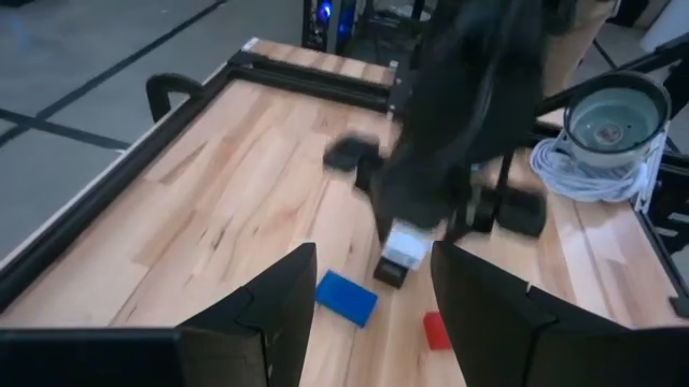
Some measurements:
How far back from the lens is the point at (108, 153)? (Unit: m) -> Depth: 1.631m.
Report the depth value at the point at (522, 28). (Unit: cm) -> Depth: 14.8cm.
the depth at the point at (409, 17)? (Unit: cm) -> I'd estimate 271.6cm.
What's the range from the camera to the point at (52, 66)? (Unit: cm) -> Roughly 208.7cm from the viewpoint.
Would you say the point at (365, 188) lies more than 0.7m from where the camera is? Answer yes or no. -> No.
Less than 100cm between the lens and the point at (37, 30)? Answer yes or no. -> No.
